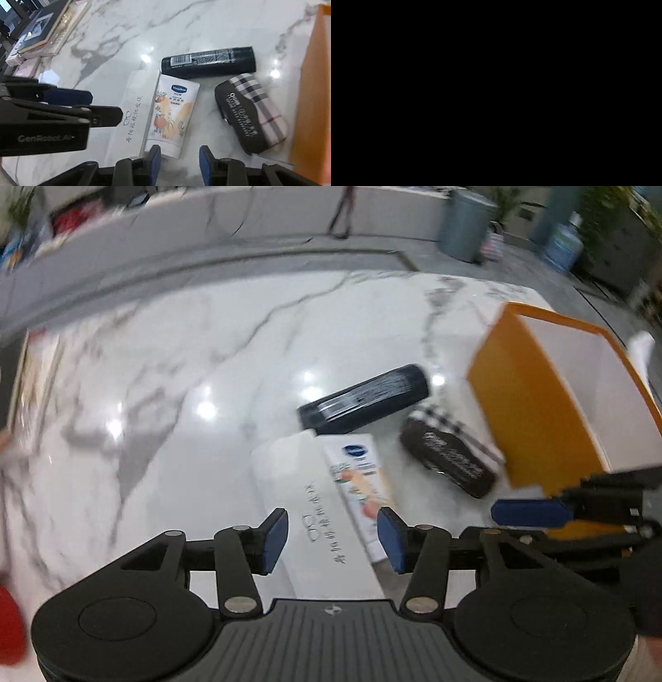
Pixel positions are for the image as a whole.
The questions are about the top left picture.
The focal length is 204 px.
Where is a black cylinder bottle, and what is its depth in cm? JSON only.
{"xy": [208, 62], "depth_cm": 27.6}
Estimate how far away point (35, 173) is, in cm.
28.7
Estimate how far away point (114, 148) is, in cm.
24.6
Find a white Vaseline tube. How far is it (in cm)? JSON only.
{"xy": [172, 113], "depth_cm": 25.2}
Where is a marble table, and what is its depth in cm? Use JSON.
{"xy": [184, 17], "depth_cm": 38.6}
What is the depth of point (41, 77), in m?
0.421
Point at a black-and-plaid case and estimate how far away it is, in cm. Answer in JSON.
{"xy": [252, 111], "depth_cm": 23.2}
